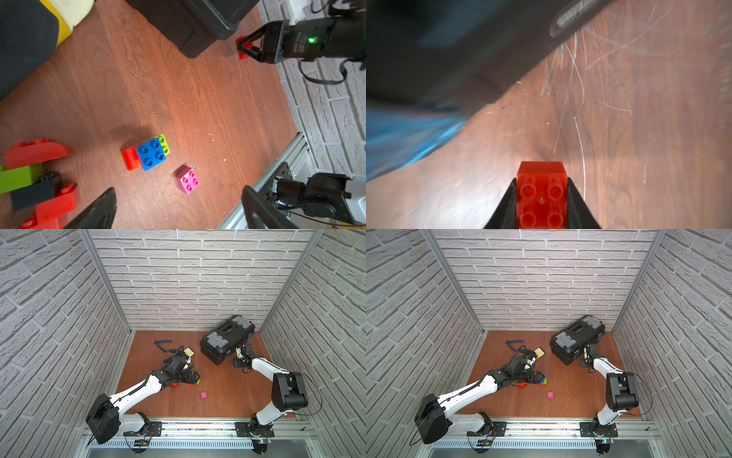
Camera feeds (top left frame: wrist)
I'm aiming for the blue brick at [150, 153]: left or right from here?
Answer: Left for the blue brick at [150, 153].
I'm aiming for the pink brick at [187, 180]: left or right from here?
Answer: Right for the pink brick at [187, 180].
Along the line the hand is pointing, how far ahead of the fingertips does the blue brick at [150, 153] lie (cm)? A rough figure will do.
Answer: Approximately 7 cm.
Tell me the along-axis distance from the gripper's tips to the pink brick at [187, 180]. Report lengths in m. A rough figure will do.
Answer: I'd say 0.10 m.
